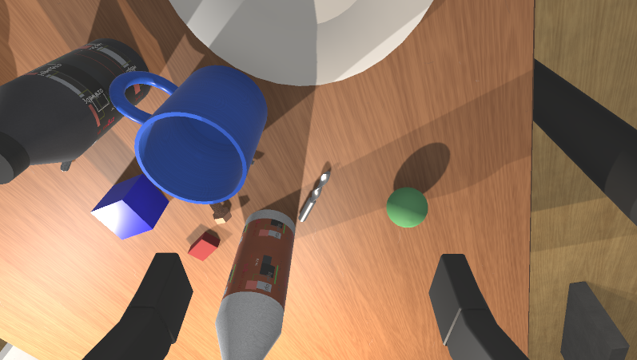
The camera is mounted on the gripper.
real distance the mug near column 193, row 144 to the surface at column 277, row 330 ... 7.5 inches
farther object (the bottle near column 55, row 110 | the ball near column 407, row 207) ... The ball
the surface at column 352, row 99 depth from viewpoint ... 12.1 inches
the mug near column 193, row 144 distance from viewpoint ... 12.5 inches
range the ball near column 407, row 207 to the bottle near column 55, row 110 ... 11.5 inches
